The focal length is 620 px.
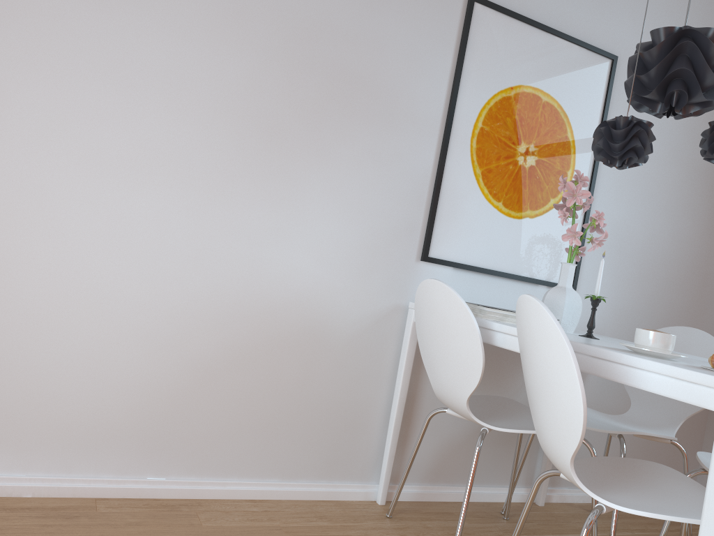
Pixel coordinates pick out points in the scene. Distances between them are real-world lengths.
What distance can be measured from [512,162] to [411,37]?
658 mm

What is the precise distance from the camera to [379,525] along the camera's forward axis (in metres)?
2.13

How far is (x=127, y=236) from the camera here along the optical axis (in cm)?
195

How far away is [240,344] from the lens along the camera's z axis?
6.96 ft

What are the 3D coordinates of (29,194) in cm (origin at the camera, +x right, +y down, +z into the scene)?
(-91, -20, 183)

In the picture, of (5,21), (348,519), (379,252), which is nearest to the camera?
(5,21)

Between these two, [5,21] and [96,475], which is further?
[96,475]

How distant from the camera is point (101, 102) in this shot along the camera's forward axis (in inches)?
74.5

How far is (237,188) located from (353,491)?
3.93 feet

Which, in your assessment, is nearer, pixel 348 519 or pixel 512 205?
pixel 348 519

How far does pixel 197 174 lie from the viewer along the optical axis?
6.65 feet

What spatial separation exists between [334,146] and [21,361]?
1.23 metres

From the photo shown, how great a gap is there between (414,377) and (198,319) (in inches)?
34.8

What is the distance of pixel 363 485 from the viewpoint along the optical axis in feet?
7.69

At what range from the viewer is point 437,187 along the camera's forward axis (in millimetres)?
2385

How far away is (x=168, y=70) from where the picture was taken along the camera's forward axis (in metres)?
1.97

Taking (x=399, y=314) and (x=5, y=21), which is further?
(x=399, y=314)

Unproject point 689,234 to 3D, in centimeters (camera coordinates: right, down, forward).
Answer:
(171, -13, 300)

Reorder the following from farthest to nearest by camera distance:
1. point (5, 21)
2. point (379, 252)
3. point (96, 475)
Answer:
point (379, 252), point (96, 475), point (5, 21)

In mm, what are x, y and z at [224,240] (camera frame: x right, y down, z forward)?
(-382, -69, 2077)

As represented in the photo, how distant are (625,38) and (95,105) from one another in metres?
2.26

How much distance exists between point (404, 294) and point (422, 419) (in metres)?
0.51

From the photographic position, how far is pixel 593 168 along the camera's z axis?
107 inches
